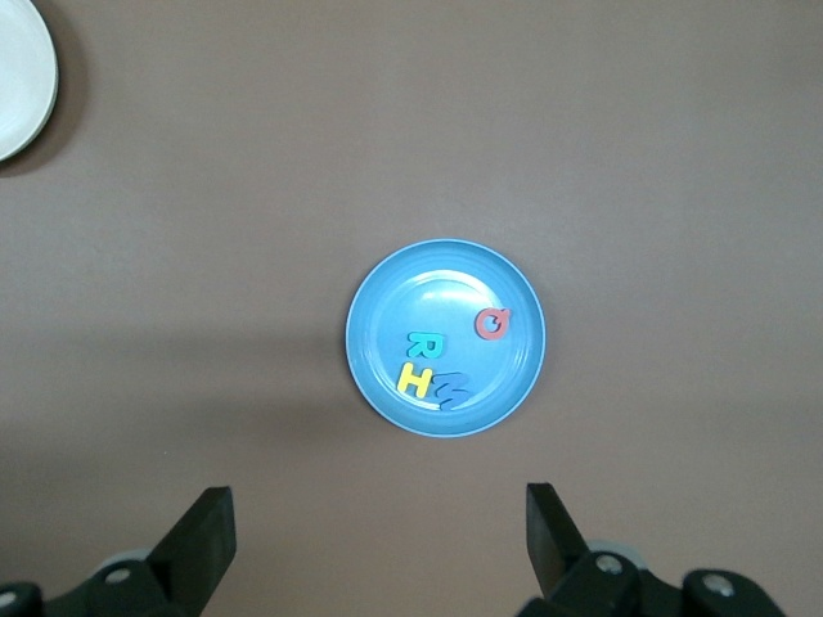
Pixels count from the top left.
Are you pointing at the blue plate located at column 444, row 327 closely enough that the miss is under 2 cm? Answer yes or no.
No
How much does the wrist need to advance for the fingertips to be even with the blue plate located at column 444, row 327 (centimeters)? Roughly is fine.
About 35 cm
